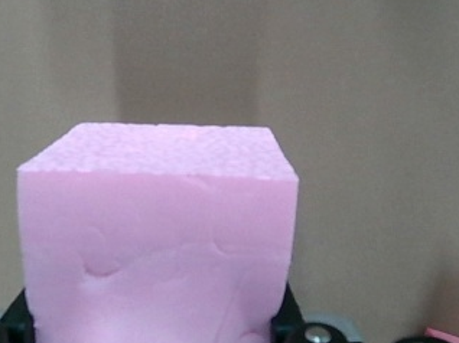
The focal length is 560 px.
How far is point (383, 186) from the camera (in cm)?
24.7
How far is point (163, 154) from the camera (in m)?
0.14
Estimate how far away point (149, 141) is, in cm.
15.2
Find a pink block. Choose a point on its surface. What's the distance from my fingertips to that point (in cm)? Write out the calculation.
Where the fingertips would meet: at (161, 305), depth: about 16.4 cm
Pink block: at (158, 228), depth: about 11.9 cm
Ahead = object depth - fingertip depth = 11.9 - 16.4 = -4.5 cm
Right of the fingertips: about 0.2 cm
Down from the fingertips: about -3.4 cm
Distance = sqrt(ahead^2 + right^2 + down^2) = sqrt((-4.5)^2 + 0.2^2 + (-3.4)^2) = 5.6 cm
